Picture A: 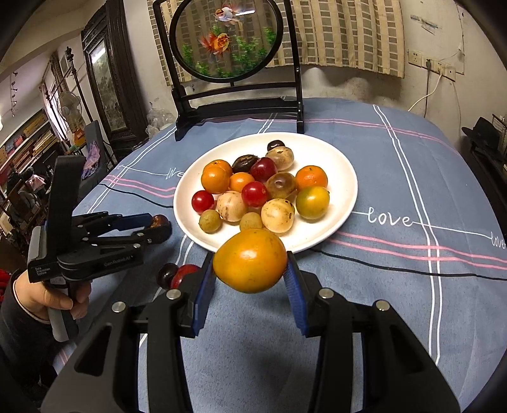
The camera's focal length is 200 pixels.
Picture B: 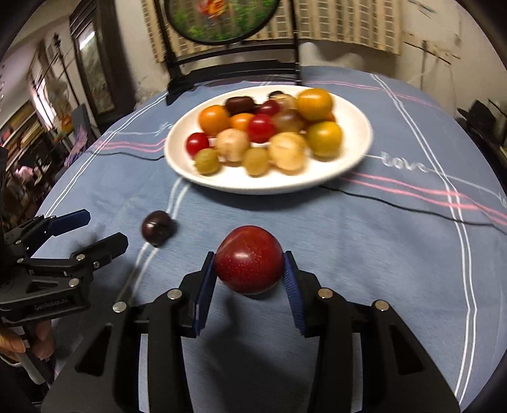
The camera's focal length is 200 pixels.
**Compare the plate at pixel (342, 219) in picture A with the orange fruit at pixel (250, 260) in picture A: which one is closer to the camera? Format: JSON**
{"answer": "orange fruit"}

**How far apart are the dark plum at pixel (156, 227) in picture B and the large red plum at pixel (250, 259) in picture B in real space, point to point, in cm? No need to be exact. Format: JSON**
{"answer_cm": 10}

